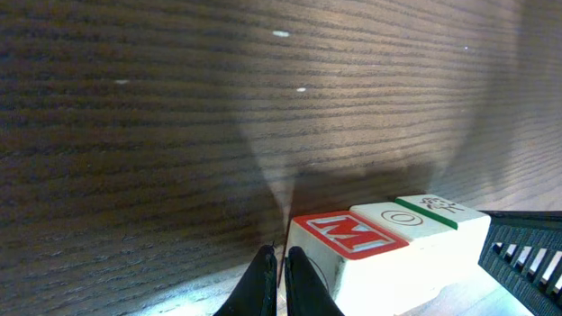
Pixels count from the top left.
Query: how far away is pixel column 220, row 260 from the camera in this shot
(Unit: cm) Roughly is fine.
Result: 9
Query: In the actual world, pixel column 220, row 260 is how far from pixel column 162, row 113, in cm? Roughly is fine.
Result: 5
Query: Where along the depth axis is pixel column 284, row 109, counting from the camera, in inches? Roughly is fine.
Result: 4
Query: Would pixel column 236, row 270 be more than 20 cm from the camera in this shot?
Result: No.
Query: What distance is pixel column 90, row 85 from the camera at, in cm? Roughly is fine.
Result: 6
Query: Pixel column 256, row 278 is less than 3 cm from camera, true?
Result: No.
